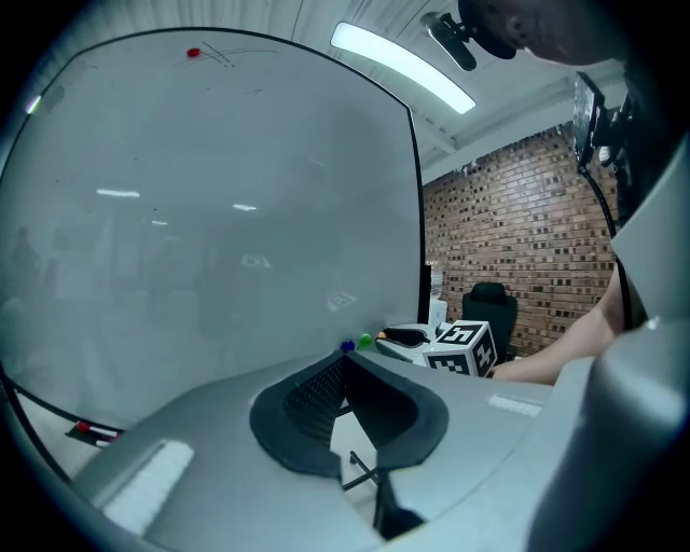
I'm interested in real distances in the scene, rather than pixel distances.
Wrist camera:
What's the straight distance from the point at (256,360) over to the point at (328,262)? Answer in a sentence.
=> In the real scene, the point at (256,360) and the point at (328,262) are separated by 18.6 cm, point to point.
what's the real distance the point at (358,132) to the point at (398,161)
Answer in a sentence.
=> The straight-line distance between the point at (358,132) and the point at (398,161) is 13.0 cm.
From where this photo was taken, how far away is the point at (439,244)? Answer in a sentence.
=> The estimated depth of the point at (439,244) from the camera is 194.8 cm.
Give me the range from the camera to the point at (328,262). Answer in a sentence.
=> The point at (328,262) sits 26.3 cm from the camera.
